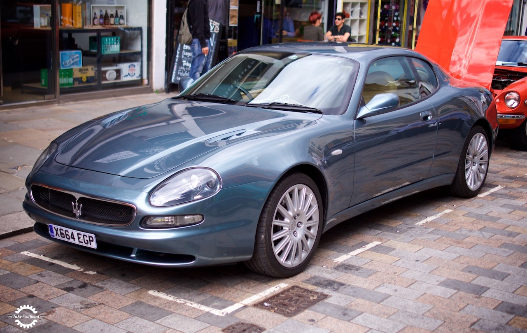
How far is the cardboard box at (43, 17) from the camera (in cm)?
1032.0
